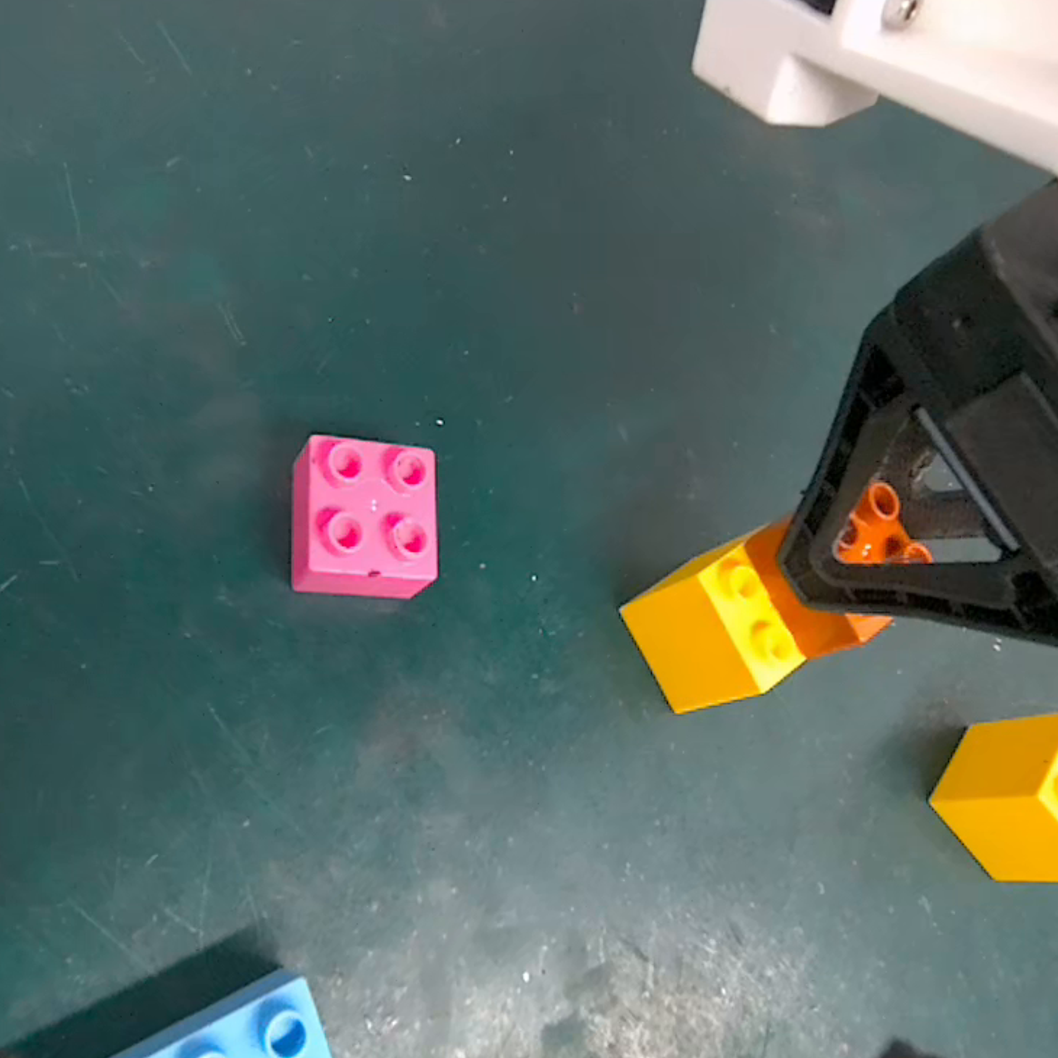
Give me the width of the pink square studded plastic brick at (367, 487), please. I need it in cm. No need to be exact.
3 cm

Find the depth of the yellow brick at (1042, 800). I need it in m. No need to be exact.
0.26 m

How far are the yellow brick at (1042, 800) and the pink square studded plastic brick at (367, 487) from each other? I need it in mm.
194 mm

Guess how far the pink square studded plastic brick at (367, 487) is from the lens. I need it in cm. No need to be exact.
23 cm

